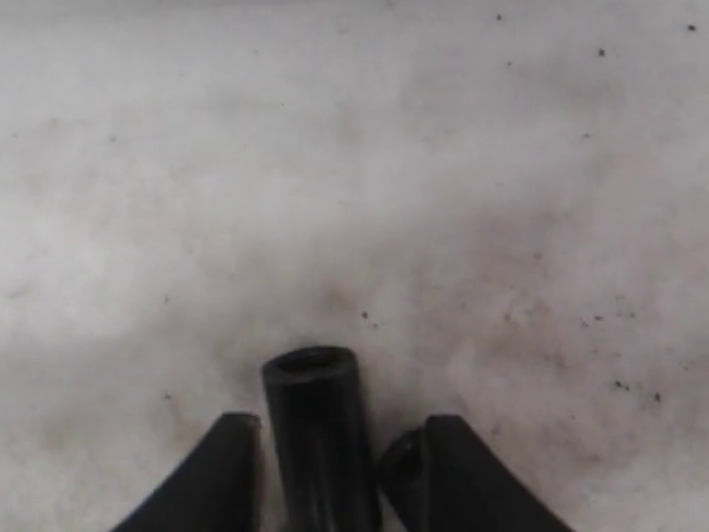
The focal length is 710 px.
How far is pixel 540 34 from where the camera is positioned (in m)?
0.135

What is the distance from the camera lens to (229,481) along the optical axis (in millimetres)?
89

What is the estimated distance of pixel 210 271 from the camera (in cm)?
13.3

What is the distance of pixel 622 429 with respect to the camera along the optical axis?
0.152m

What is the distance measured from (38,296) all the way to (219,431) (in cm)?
4.9

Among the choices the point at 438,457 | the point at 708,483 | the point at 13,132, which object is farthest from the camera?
the point at 708,483

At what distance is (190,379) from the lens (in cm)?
13.6

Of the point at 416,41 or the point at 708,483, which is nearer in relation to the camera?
the point at 416,41

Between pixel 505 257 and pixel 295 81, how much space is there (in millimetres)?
53

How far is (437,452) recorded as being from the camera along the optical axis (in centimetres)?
10.0

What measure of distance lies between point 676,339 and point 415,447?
0.058m

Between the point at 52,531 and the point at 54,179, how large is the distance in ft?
0.221

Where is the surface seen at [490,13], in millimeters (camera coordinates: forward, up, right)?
(133, 46, 25)

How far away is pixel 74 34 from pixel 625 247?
110 mm

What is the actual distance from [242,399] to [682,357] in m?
0.090

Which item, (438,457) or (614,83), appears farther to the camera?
(614,83)

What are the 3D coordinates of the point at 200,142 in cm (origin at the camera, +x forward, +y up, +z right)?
(12.9, 2.2, -2.8)

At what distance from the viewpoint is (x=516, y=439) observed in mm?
148

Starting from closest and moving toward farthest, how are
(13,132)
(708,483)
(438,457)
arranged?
(438,457), (13,132), (708,483)

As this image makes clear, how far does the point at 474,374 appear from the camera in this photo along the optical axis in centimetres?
14.4

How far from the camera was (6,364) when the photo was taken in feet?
0.427

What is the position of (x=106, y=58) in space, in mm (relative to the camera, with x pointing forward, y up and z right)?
(124, 36, -43)
